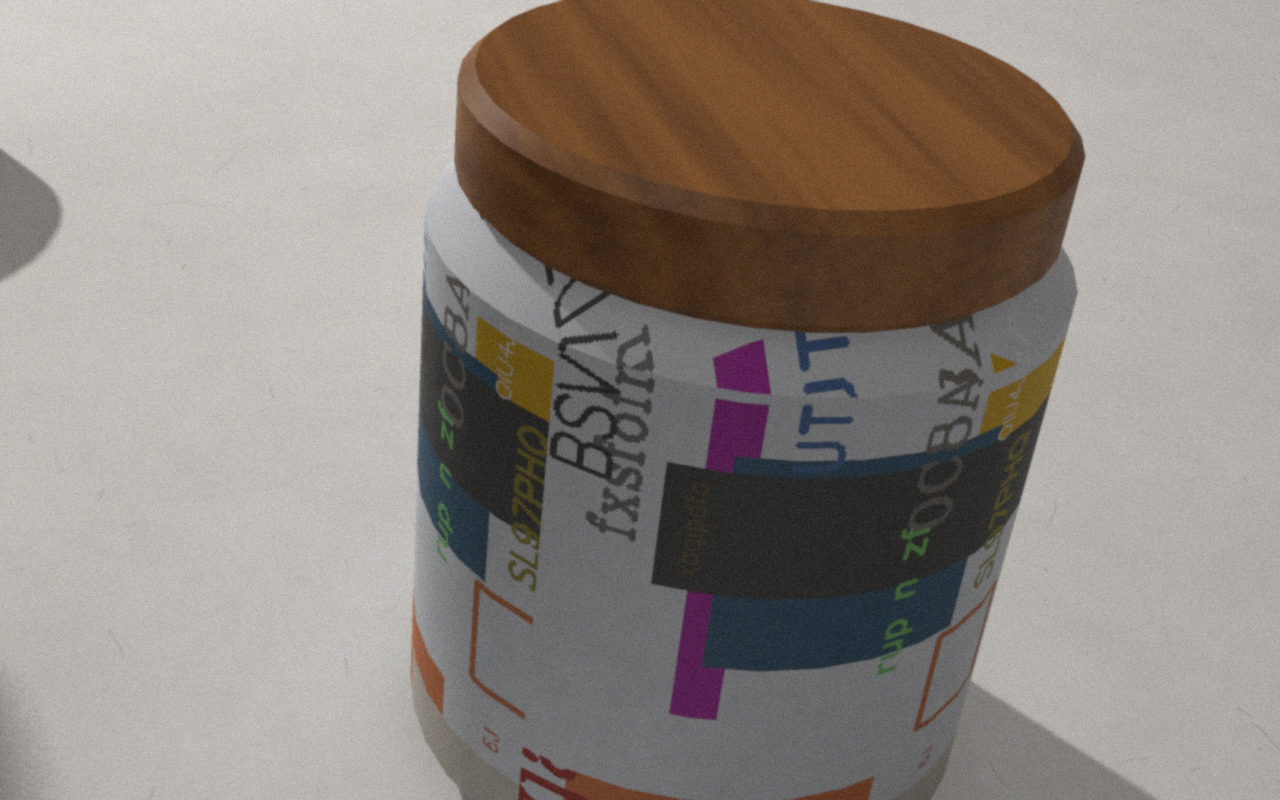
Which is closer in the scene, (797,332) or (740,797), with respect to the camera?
(797,332)

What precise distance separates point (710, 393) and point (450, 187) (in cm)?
5.1

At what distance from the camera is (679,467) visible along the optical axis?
177mm

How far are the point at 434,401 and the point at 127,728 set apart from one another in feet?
0.25

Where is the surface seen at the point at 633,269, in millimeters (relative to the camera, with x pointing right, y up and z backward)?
(-1, 14, -171)

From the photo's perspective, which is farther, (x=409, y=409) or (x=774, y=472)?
(x=409, y=409)

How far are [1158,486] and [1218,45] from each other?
1.065 feet

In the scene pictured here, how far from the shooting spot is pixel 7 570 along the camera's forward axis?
0.863ft

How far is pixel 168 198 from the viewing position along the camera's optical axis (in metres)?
0.39

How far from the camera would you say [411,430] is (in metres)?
0.31

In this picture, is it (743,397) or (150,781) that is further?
(150,781)

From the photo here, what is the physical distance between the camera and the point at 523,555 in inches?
7.63

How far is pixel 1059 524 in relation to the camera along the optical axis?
12.05 inches

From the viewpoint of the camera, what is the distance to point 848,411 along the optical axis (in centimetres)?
17.3

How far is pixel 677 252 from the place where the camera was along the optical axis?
6.61 inches

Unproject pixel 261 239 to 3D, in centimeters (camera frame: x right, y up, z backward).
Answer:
(-9.0, 3.8, -37.5)

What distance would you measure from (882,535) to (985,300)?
1.18 inches
